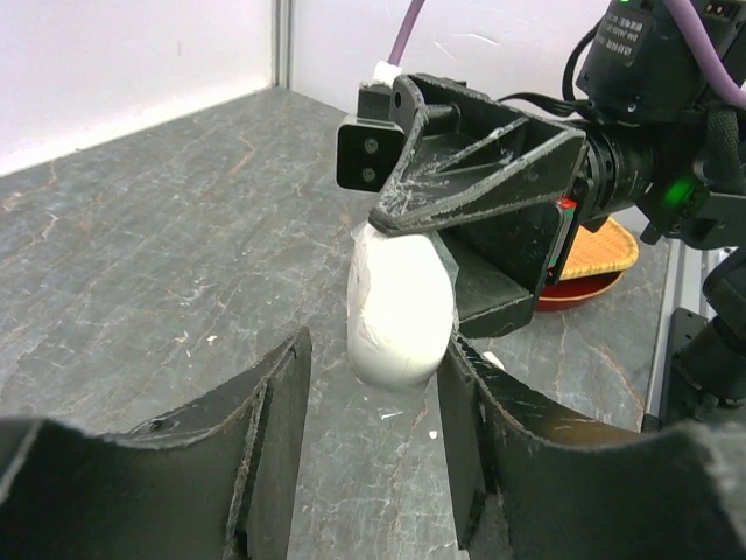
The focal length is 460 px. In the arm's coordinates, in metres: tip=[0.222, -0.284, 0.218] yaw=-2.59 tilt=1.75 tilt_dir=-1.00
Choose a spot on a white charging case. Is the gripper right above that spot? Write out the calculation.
White charging case: pixel (399, 305)
Where the gripper would land: (374, 338)
Gap right in the image ≈ 0.002 m
Gap up in the image ≈ -0.019 m (as if seen from straight overhead; perspective puts the point's pixel above the landing spot)
Image right, in the arm's axes = (cos(yaw), sin(yaw)) = (cos(-2.59), sin(-2.59)) = (-0.852, -0.524)
Image up, in the arm's axes = (-sin(yaw), cos(yaw)) = (0.524, -0.852)
Move = gap right × image right + gap up × image up = 0.002 × (-0.852, -0.524) + (-0.019) × (0.524, -0.852) = (-0.012, 0.015) m
Target = tip + move = (0.222, -0.284) + (-0.012, 0.015) = (0.210, -0.269) m
Length of the move = √((-0.012)² + 0.015²) = 0.019 m
Lined up (within 0.02 m)? 0.019 < 0.02, so yes
